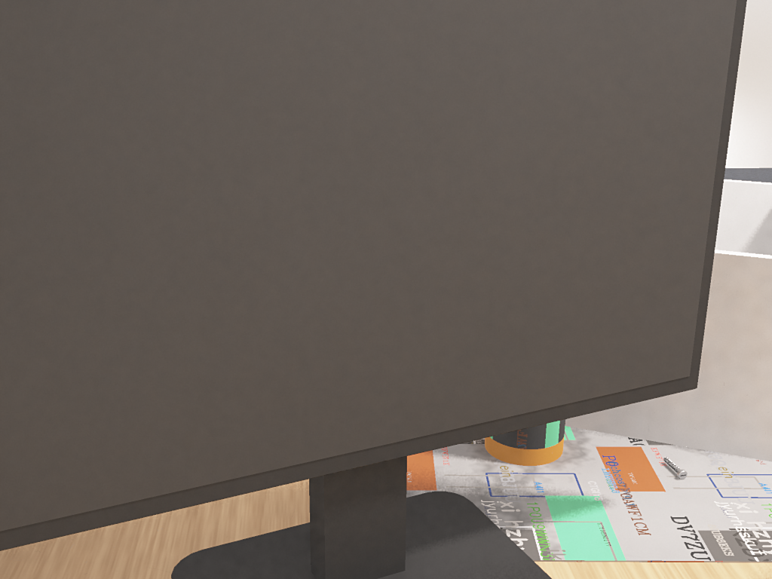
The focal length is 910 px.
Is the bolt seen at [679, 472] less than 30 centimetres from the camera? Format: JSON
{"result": false}
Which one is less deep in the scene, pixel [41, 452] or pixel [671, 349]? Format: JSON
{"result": "pixel [41, 452]"}
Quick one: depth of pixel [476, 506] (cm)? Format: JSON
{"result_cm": 65.9}
